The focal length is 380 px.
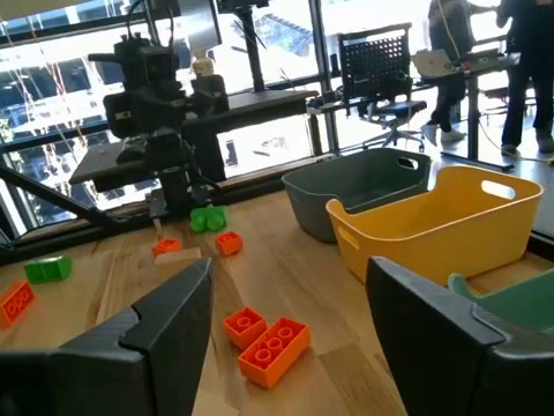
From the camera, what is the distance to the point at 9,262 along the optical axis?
0.673 meters

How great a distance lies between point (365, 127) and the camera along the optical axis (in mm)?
3422

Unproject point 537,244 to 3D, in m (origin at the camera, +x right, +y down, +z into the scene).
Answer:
(0.286, 0.040, 0.421)

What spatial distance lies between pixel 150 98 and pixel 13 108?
3.156 metres

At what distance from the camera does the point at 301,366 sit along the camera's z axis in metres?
0.327

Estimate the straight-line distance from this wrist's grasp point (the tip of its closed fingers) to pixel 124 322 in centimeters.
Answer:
5.4

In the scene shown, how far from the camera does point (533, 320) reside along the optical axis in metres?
0.311

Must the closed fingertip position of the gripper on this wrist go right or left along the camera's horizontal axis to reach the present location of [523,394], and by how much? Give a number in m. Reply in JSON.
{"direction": "right", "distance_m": 0.028}

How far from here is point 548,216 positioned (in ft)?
7.277

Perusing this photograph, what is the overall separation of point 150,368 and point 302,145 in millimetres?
3183

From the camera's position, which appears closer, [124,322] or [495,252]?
[124,322]

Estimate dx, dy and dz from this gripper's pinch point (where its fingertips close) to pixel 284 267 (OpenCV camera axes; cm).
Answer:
(0.4, 5.9, 38.5)

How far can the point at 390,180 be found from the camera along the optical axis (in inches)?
25.31

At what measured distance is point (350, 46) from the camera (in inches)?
94.45

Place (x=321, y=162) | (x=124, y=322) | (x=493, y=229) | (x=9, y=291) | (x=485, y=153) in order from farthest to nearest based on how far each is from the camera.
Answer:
(x=485, y=153)
(x=321, y=162)
(x=9, y=291)
(x=493, y=229)
(x=124, y=322)

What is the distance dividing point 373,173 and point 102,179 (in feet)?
2.464

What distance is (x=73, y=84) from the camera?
117.49 inches

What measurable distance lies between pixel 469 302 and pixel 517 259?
40.7cm

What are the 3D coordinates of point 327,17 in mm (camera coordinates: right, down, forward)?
(456, -1739, 3438)

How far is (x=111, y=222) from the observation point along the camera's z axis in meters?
0.716

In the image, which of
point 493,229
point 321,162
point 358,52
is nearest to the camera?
point 493,229

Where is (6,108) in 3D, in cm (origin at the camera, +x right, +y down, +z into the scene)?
(-218.5, -80.7, 288.4)

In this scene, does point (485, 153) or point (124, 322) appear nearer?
point (124, 322)

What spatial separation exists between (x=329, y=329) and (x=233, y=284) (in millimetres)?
153

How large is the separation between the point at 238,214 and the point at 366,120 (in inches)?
112.56

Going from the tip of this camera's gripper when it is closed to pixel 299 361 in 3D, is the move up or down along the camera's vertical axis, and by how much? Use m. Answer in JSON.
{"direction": "down", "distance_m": 0.118}

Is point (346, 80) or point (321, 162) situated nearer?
point (321, 162)
